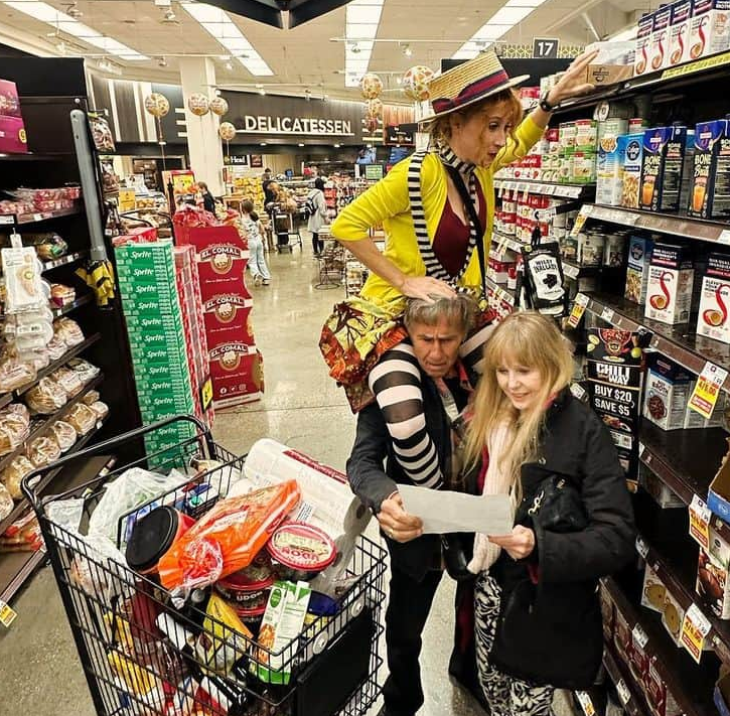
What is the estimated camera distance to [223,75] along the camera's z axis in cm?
1678

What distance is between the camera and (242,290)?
4851 millimetres

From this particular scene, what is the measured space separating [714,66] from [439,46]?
40.1ft

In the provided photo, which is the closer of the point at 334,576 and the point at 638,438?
the point at 334,576

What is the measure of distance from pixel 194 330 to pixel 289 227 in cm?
1132

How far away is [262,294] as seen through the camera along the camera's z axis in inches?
371

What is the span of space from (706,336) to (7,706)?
276 cm

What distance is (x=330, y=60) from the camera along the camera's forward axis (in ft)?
45.7

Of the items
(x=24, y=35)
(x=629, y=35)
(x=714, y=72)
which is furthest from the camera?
(x=24, y=35)

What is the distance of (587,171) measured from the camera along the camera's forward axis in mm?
2309

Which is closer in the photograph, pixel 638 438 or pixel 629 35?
pixel 638 438

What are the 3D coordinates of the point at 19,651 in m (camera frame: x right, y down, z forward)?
(-1.40, 1.19, 2.67)

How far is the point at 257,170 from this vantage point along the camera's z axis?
19.5m

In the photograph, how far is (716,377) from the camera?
138cm

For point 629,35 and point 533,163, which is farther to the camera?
point 533,163

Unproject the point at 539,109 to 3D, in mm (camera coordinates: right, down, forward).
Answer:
(688, -981, 2142)

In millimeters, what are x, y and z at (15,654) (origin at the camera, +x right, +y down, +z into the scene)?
(-1409, 1191, 2657)

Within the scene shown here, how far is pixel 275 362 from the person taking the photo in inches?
241

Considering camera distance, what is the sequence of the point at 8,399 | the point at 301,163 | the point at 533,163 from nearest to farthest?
the point at 8,399
the point at 533,163
the point at 301,163

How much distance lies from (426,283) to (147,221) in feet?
12.3

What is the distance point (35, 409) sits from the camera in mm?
3272

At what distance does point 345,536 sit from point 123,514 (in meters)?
0.63

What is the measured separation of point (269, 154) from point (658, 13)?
24108 mm
